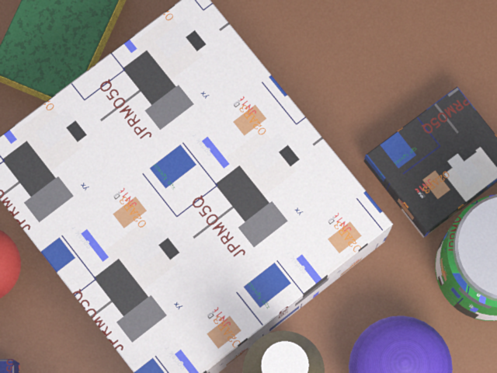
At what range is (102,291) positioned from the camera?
115.8 centimetres

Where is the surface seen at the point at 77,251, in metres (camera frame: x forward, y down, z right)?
(1.163, 0.046, -0.121)

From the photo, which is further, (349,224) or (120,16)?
(120,16)

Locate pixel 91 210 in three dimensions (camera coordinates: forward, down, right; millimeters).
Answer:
(1169, 17, -111)

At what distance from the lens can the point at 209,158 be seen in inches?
46.29

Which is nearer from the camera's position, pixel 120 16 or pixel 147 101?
pixel 147 101

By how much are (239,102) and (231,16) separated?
12.0cm

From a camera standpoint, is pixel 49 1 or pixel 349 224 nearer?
pixel 349 224

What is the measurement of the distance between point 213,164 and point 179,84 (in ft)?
0.209

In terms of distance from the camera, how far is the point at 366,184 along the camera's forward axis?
125.4 centimetres

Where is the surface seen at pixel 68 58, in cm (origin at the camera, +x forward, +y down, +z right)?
(124.1, -9.6, -13.5)

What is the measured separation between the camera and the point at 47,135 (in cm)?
117.9

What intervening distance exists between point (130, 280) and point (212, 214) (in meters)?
0.074

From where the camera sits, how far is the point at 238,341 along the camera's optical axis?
1.151m

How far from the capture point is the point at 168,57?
1190mm

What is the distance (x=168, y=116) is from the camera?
46.52 inches

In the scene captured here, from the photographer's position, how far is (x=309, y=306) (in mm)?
1236

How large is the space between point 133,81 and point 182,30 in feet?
0.171

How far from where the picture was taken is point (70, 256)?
1.163m

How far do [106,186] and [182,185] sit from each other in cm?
5.5

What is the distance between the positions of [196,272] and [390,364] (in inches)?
5.93
